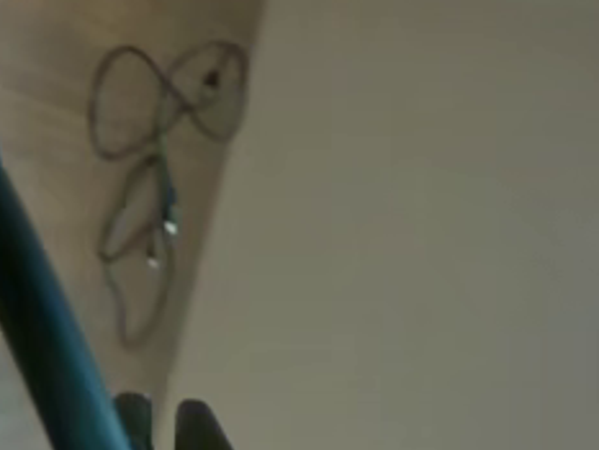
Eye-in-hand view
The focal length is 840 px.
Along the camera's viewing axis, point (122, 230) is 764 millimetres out.
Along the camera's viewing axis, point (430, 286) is 936 millimetres out.
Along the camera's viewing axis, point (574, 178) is 903 millimetres out.
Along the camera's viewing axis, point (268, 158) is 977 millimetres out.
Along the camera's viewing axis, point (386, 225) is 945 millimetres out.
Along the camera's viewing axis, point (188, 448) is 82 millimetres out.
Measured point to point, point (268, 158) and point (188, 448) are 901 millimetres apart.
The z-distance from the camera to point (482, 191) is 923 millimetres.
